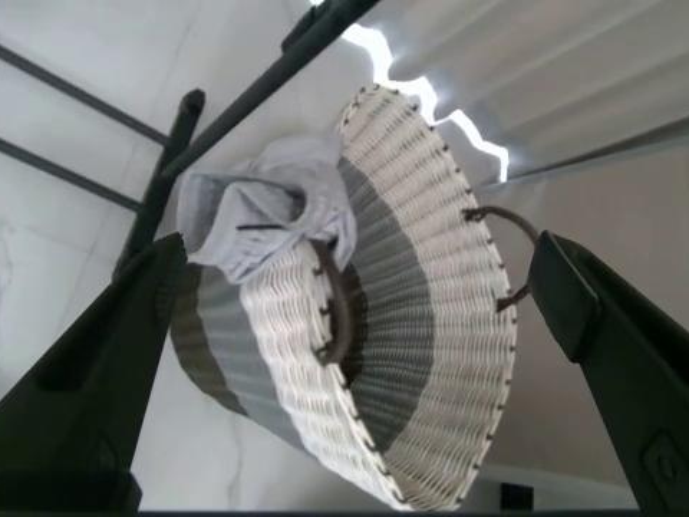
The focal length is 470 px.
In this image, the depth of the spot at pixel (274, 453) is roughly 89.7 centimeters.
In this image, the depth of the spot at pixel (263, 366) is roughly 57.9 centimeters.
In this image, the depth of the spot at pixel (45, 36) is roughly 74.9 centimeters.
